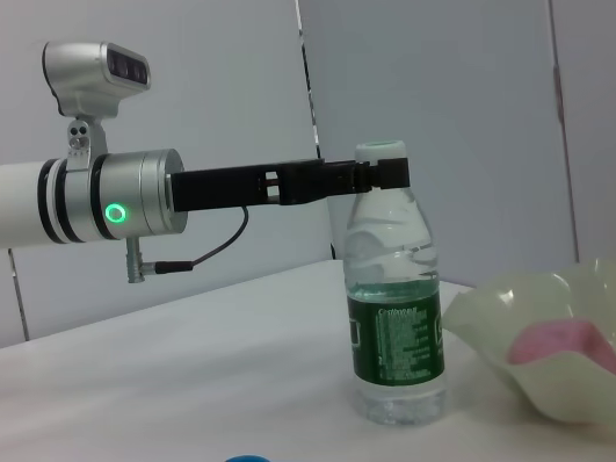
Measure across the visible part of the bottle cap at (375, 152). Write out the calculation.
Actual span ≈ 3.2 cm
Endpoints: (355, 155), (405, 150)
Span in the image = √((405 - 355)² + (155 - 150)²) = 50 px
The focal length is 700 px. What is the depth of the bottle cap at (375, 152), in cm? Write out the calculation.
Depth = focal length × actual span / span in the image = 700 × 3.2 / 50 = 44.8 cm
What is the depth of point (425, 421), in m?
0.46
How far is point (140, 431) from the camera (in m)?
0.51
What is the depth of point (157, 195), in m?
0.46
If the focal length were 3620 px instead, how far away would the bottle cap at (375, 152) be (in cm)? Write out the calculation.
Depth = focal length × actual span / span in the image = 3620 × 3.2 / 50 = 231.7 cm
